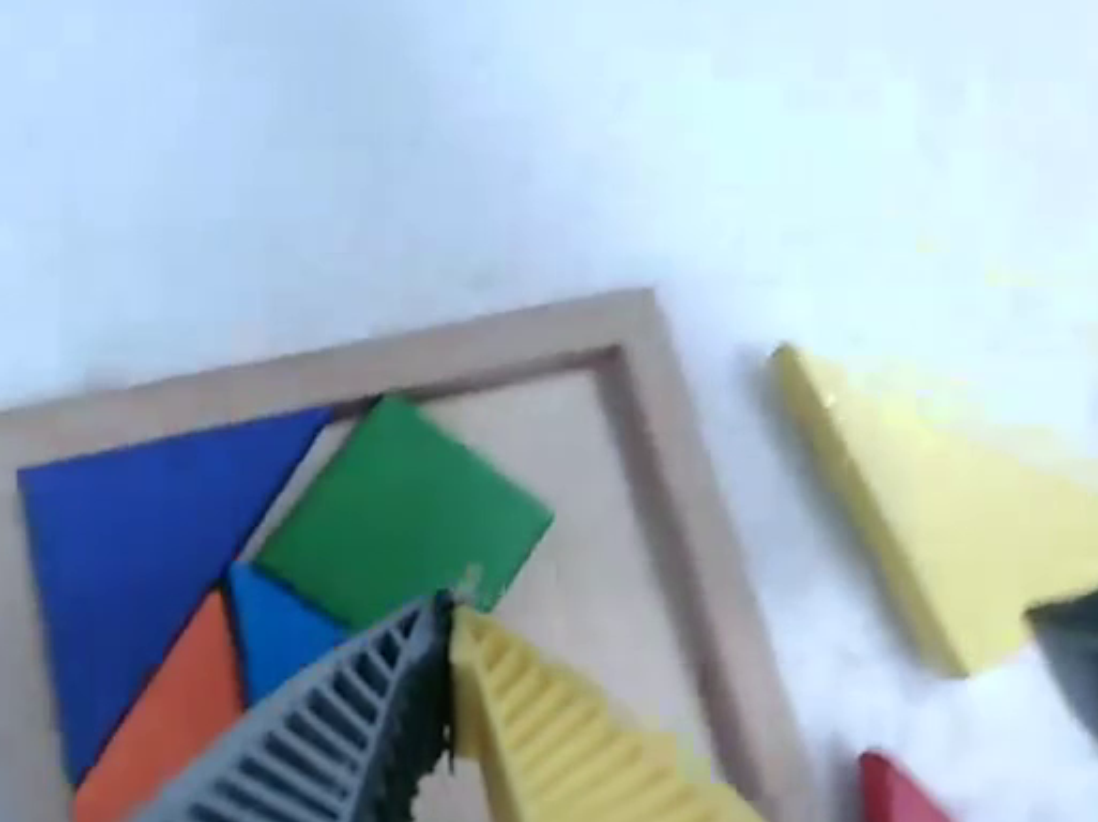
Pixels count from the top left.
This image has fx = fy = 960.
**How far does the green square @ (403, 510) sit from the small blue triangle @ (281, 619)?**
2.6 centimeters

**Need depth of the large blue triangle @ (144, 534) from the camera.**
15.0 centimeters

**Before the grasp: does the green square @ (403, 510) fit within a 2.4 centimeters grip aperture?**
no

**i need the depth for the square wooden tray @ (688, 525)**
17.0 centimeters

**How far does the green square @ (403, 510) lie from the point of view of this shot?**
15.9 centimeters

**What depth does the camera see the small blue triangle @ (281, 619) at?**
15.1 centimeters

